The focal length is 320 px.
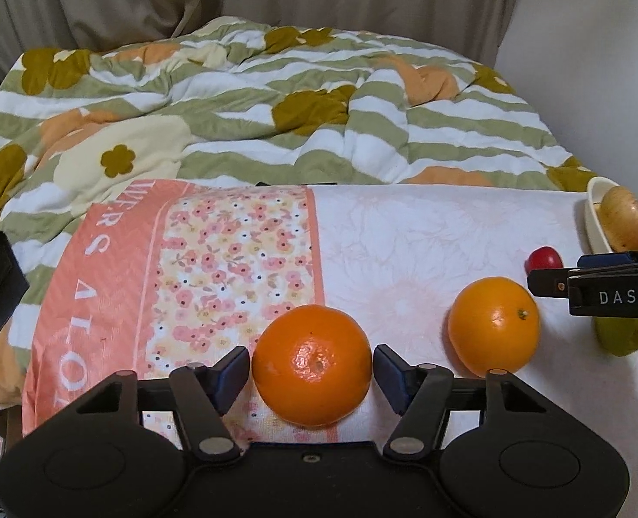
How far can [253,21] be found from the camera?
97.6 centimetres

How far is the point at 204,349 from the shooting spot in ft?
0.566

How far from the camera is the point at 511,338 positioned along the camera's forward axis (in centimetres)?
14.4

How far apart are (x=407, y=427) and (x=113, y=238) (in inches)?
8.77

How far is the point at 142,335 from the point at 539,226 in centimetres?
33.2

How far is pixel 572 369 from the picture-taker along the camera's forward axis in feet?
0.583

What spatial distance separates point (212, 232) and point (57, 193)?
47.6cm

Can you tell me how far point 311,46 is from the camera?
831 mm

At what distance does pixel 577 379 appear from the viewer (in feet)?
0.568

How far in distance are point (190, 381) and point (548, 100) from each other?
4.147ft

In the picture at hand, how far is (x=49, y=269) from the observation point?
1.283 feet

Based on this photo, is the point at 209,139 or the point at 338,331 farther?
the point at 209,139

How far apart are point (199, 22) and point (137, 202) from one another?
109.0cm

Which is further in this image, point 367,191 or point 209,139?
point 209,139

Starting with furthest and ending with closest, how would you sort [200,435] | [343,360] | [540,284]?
[540,284] > [343,360] > [200,435]

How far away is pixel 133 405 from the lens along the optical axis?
71 millimetres

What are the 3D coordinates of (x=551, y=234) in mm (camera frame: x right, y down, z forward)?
(218, -26, 247)

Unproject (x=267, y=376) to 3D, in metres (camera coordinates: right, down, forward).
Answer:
(-0.022, 0.050, 0.130)

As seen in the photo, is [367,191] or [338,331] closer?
[338,331]

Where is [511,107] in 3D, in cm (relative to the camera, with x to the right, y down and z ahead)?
(54.7, -44.0, 73.0)

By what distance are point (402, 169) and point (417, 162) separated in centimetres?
4.7

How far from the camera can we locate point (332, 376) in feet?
0.412

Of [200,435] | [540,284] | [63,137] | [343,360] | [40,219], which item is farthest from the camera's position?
[63,137]
